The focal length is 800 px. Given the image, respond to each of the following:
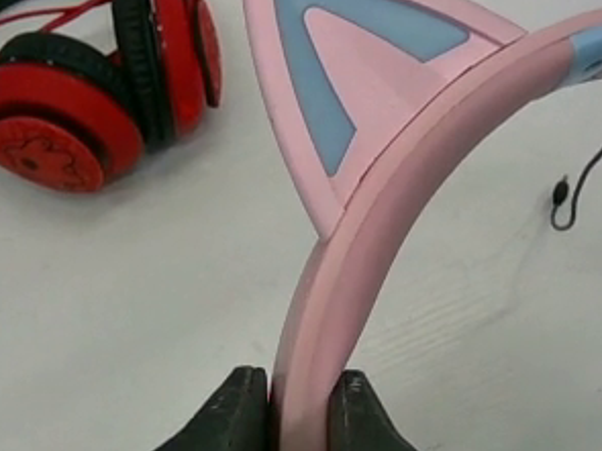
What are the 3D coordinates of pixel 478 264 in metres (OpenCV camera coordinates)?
(0.103, 0.023, 0.460)

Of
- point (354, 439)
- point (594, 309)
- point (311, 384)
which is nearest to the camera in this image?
point (354, 439)

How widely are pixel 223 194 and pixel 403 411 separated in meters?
0.163

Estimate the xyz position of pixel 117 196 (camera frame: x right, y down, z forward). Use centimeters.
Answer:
(-10.6, -1.6, 47.1)

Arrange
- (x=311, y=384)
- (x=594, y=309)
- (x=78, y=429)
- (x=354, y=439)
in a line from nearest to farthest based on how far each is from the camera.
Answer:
(x=354, y=439) → (x=311, y=384) → (x=78, y=429) → (x=594, y=309)

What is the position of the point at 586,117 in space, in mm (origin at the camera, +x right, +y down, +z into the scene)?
(182, -68, 509)

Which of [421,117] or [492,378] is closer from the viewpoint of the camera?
[421,117]

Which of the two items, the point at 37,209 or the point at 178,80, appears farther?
the point at 37,209

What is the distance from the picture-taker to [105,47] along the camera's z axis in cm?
47.7

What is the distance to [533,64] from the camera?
13.5cm

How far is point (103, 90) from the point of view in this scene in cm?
41.3

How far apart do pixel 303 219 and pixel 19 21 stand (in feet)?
0.740

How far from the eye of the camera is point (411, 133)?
130 millimetres

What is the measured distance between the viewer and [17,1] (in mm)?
527

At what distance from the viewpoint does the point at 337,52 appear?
0.436 ft

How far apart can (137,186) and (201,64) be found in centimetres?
8.4

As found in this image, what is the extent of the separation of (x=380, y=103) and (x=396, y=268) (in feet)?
1.085

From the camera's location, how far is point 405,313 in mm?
445

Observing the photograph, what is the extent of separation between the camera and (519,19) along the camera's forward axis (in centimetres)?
54.2

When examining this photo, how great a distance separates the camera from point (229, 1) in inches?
21.24

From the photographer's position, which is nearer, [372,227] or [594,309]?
[372,227]
